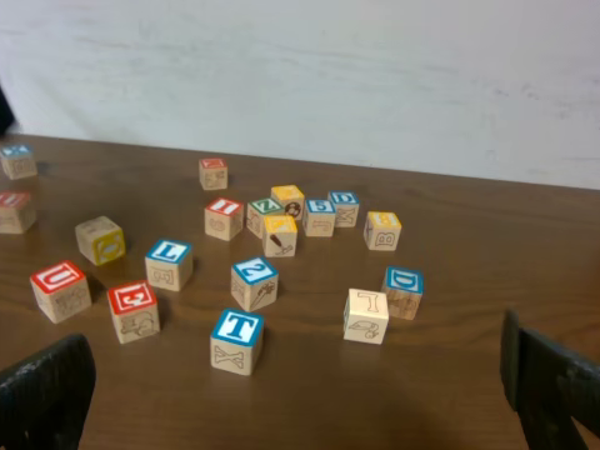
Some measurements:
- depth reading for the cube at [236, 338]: 0.27 metres
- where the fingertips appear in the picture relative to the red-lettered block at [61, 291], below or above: Below
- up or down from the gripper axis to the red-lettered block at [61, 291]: Down
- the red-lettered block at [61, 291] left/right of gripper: Left
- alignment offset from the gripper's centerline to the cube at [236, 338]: 0.04 metres to the left / 0.11 metres down
